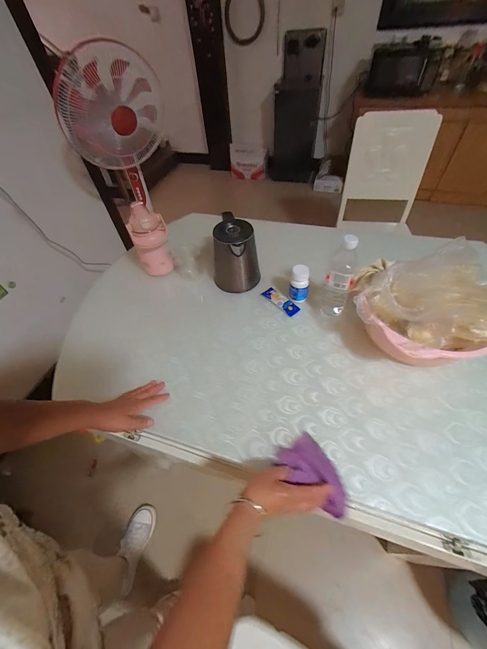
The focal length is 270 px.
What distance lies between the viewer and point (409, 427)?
1.812 ft

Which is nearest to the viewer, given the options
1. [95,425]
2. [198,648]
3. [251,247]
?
[198,648]

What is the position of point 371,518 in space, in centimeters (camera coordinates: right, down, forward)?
(25.4, 38.4, 55.9)

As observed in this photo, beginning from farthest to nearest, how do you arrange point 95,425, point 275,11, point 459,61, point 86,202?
point 459,61, point 275,11, point 86,202, point 95,425

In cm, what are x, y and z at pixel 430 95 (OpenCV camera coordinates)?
(141.0, -172.9, 193.2)

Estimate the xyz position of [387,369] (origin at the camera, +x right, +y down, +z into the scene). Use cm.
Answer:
(33.0, 10.1, 62.4)

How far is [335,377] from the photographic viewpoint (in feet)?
2.055

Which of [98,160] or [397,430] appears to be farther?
[98,160]

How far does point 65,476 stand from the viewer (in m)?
1.185

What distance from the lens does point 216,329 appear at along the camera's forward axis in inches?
28.55

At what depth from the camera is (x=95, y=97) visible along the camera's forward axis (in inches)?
35.77

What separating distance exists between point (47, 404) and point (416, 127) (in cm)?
174.8

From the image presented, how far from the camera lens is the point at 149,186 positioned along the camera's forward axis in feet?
8.072

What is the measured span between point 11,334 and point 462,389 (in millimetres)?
1567

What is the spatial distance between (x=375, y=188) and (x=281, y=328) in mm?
1208

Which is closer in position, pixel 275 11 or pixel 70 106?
pixel 70 106

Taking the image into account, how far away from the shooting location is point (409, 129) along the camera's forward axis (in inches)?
48.49

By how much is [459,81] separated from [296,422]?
2706mm

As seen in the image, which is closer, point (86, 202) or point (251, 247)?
point (251, 247)

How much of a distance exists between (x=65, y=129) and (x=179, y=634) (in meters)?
1.512

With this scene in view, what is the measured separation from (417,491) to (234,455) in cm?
32.7

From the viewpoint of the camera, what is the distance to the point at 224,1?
1.447 meters

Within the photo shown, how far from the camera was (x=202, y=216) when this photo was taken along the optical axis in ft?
3.439
